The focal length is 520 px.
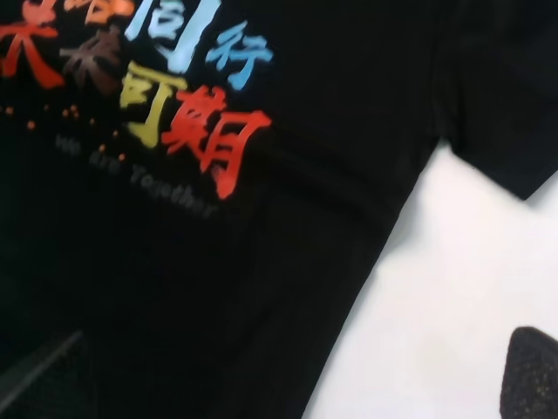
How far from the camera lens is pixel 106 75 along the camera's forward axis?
382 mm

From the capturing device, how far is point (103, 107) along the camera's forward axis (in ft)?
1.250

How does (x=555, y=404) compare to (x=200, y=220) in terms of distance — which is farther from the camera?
(x=200, y=220)

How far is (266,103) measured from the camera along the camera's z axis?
36.5 cm

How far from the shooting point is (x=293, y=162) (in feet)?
1.176

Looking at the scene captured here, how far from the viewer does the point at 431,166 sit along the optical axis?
1.144ft

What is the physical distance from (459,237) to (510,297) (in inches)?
1.87

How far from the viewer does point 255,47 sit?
1.216 feet

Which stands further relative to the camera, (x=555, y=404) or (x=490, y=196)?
(x=490, y=196)

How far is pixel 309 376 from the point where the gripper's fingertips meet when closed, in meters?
0.239

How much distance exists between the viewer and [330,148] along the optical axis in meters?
0.356

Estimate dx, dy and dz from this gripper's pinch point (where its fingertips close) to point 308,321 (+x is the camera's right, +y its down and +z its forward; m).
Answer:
(0.016, 0.041, 0.229)

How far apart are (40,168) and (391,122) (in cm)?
25.2

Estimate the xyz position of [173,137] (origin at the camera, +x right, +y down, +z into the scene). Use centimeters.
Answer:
(-7.3, -5.3, 37.1)

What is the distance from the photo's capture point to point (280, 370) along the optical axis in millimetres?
349

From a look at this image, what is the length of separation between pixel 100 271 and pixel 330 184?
6.77 inches

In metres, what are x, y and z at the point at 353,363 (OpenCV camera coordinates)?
(0.050, 0.098, 0.345)

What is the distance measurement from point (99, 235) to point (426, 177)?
9.04 inches

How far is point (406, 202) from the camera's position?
0.348 meters

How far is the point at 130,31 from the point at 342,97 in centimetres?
16.1

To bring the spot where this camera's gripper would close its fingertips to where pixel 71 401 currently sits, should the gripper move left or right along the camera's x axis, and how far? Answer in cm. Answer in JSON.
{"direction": "left", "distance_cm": 4.6}

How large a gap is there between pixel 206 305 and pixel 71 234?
0.111m

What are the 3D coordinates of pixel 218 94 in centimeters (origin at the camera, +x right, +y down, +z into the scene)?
(-4.1, -8.3, 36.9)

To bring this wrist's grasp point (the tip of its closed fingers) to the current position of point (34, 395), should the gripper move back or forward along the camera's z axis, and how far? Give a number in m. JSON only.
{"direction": "back", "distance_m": 0.026}
